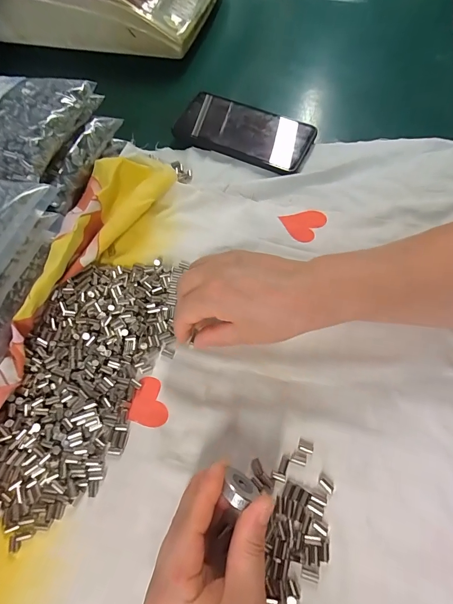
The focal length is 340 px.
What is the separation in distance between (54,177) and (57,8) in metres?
0.301

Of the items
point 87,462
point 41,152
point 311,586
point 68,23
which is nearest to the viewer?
point 311,586

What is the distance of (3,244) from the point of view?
26.2cm

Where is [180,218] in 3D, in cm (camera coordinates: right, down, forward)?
(-5.0, -9.0, 36.0)

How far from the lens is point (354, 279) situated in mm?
243

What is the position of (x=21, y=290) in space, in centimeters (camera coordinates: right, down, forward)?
(-18.1, -1.0, 29.1)

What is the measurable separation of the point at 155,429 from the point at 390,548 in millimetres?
180

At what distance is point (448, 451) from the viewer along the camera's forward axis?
264mm

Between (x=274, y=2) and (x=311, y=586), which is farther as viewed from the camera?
(x=274, y=2)

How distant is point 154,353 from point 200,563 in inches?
6.08

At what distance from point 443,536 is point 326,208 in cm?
28.2

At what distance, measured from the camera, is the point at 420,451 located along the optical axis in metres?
0.265

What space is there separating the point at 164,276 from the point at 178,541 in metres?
0.213

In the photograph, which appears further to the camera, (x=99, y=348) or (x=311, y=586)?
(x=99, y=348)

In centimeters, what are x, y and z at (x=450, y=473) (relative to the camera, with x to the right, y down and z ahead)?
(15.9, 12.1, 25.8)

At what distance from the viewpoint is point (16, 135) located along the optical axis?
28.8 cm

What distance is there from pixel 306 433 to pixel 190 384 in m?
0.099

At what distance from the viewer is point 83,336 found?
29.7cm

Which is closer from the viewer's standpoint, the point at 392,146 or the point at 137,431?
the point at 137,431

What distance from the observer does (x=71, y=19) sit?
0.442 m

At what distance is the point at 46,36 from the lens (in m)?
0.475

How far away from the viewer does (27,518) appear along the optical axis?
0.823 feet

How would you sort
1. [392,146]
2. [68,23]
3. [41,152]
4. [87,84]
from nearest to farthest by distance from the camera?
1. [41,152]
2. [87,84]
3. [392,146]
4. [68,23]
